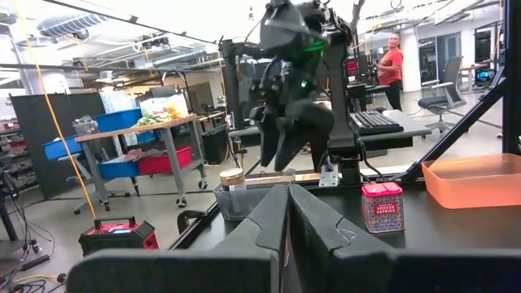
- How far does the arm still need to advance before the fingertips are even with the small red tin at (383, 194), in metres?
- 0.328m
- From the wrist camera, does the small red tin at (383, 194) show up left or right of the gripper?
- right
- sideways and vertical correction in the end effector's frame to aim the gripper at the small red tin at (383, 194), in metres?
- 0.208m right / 0.186m down
